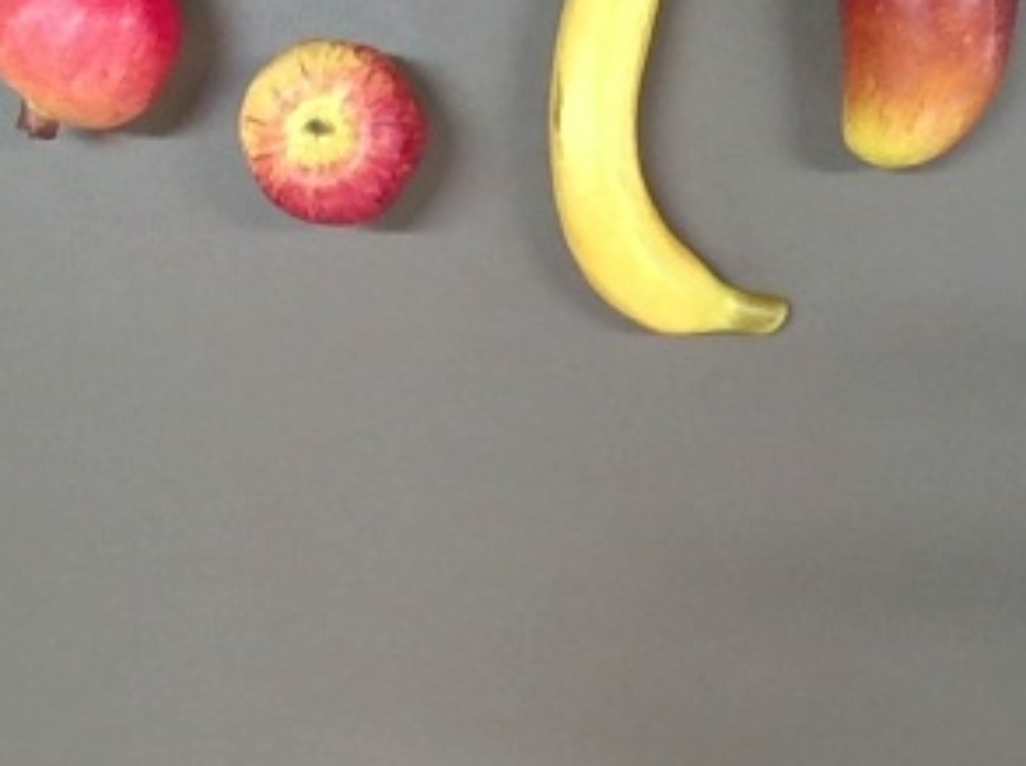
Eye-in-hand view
| measured depth of the banana | 56.1 centimetres |
| depth at the apple @ x=330, y=113 | 52.5 centimetres |
| the apple @ x=330, y=113 grasp width | 7.2 centimetres |
